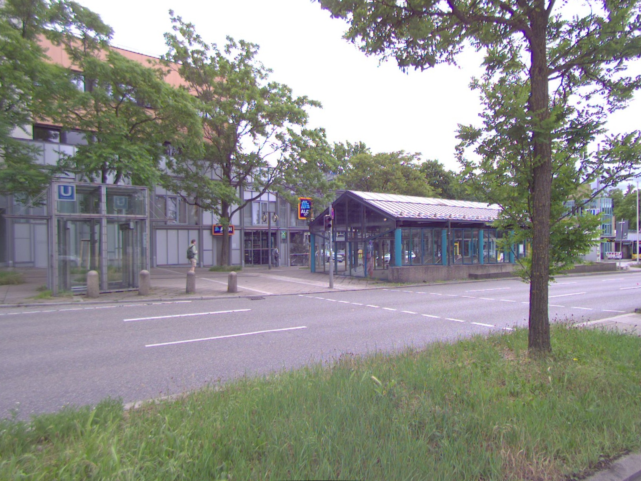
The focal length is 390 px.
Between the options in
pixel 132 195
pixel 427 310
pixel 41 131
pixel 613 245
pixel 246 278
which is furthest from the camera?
pixel 613 245

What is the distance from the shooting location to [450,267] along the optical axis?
21045 mm

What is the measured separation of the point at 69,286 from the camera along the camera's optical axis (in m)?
12.5

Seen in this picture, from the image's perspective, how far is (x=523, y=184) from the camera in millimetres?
4407

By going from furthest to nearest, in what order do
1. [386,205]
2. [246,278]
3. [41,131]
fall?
[41,131], [386,205], [246,278]

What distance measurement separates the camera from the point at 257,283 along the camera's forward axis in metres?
16.4

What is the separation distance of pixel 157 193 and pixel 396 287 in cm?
1968

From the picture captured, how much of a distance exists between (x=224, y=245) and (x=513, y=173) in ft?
74.6

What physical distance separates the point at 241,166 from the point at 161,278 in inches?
509

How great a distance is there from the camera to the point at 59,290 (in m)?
12.2

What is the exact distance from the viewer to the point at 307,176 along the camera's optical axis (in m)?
28.1

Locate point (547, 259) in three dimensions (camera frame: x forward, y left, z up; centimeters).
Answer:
(448, -258, -20)

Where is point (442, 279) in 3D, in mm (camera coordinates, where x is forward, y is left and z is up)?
(19430, -6044, -1837)

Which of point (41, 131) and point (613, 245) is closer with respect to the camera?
point (41, 131)

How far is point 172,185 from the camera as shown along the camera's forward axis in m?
25.2

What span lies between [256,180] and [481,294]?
61.8 ft

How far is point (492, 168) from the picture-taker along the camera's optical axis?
5427 millimetres

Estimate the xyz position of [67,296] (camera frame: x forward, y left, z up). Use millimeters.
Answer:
(11738, 7524, -1613)

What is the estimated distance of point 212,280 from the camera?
1719cm

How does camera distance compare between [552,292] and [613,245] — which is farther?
[613,245]

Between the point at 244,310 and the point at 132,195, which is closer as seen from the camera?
the point at 244,310

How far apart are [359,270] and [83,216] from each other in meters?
13.1

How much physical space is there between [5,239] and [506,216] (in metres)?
27.4
